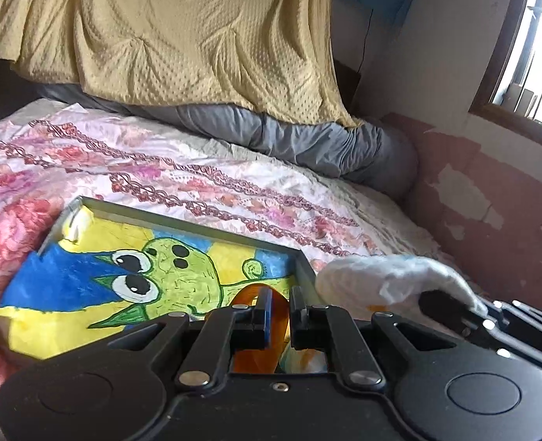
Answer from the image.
The camera is separated from the spot at pixel [127, 77] by 79cm.
From the look of it, the spot at pixel [308, 317] is 10cm from the camera.
The spot at pixel [36, 291] and the spot at pixel [258, 325] differ in depth, and the closer of them is the spot at pixel [258, 325].
The spot at pixel [407, 78] sits deeper in the scene than the spot at pixel [196, 200], by 80cm.
From the lens, the spot at pixel [253, 313] is about 10cm away.
The direct distance between the spot at pixel [308, 317] and the spot at pixel [407, 78] works out to 163cm.
